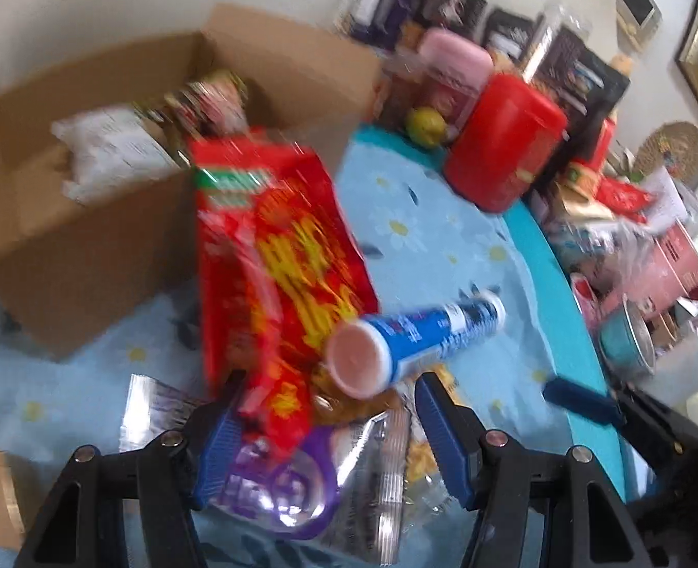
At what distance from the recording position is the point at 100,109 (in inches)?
8.05

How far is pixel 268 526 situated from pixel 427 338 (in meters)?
0.091

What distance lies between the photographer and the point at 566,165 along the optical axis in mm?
328

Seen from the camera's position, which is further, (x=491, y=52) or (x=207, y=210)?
(x=491, y=52)

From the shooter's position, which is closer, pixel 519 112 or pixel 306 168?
pixel 306 168

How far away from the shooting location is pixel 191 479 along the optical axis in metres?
0.059

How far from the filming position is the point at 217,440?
0.238ft

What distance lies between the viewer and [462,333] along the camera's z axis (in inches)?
5.70

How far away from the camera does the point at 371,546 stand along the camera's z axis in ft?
0.276

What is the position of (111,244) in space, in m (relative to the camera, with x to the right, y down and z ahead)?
(-0.095, -0.017, 0.101)

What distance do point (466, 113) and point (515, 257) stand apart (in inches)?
9.12

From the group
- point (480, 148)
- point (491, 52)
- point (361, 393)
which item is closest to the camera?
point (361, 393)

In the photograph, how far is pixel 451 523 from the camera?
5.05 inches

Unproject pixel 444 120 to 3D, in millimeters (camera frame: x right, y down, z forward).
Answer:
(126, -213, 360)

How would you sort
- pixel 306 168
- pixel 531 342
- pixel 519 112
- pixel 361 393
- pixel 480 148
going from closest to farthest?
1. pixel 361 393
2. pixel 306 168
3. pixel 531 342
4. pixel 519 112
5. pixel 480 148

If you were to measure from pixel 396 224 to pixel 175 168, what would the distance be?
0.186 m

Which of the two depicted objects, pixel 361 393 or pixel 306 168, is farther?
pixel 306 168

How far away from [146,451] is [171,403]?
0.056 m

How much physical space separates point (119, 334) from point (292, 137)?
136 millimetres

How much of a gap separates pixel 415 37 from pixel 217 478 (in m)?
0.504

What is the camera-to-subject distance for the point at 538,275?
11.45 inches

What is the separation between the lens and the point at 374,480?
3.84 inches

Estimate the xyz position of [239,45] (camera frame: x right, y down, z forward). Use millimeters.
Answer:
(-97, -222, 217)
